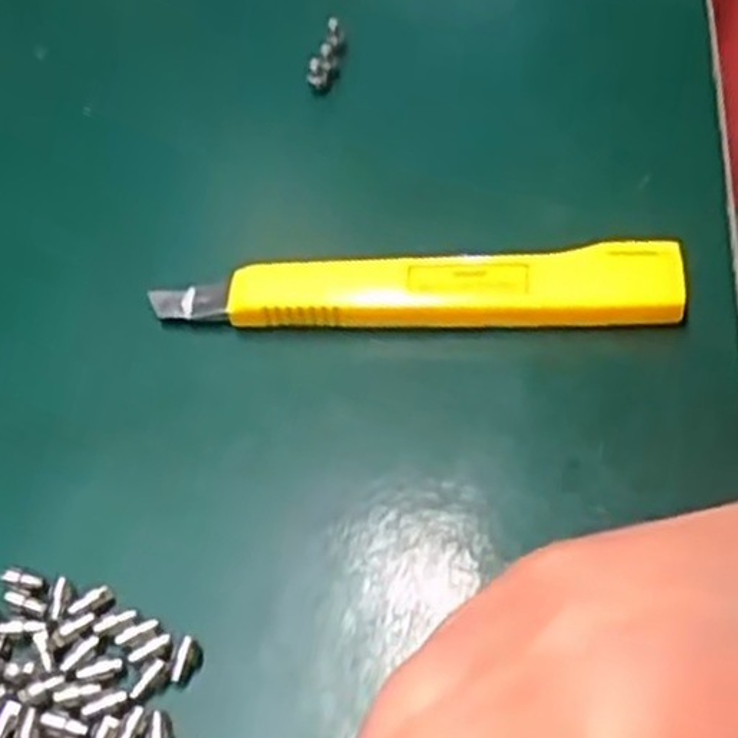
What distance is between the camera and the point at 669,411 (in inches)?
10.24

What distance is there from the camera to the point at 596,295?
0.273m

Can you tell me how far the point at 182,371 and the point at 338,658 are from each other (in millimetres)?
89

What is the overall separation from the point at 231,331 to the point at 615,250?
10.0 cm

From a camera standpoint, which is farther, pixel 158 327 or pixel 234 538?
pixel 158 327

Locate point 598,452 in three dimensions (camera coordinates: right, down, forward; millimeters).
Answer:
(54, 19, 257)

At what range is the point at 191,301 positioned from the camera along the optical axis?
29.2 cm

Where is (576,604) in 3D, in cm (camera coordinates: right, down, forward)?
(3.2, 3.6, 16.5)

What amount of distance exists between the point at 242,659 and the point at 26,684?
46mm

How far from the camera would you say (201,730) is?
232mm

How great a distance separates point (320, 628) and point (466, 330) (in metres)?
0.084

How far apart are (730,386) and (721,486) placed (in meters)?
0.028

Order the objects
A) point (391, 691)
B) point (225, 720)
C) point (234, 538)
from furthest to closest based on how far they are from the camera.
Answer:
point (234, 538), point (225, 720), point (391, 691)

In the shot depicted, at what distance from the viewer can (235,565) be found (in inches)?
9.97

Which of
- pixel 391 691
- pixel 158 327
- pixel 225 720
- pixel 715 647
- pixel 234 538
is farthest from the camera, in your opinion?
pixel 158 327

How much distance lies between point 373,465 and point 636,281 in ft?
0.262

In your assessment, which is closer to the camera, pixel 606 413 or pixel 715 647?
pixel 715 647

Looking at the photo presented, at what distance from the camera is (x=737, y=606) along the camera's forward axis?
0.161 m

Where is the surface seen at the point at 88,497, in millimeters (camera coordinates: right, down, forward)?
(-67, 31, 268)

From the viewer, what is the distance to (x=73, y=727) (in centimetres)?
23.1

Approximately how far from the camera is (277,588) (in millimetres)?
249

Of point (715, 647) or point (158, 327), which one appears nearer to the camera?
point (715, 647)

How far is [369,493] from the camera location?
0.259 m
